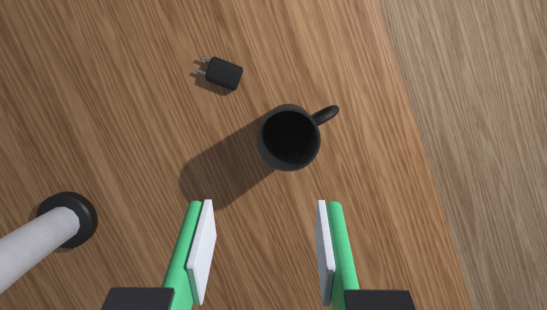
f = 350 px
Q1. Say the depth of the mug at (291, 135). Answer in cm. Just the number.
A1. 52.3

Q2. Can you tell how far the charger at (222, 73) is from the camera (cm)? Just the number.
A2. 49.3

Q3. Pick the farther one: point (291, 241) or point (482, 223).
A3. point (482, 223)

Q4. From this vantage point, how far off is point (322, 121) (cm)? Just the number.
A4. 42.4

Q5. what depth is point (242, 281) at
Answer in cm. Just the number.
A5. 57.6

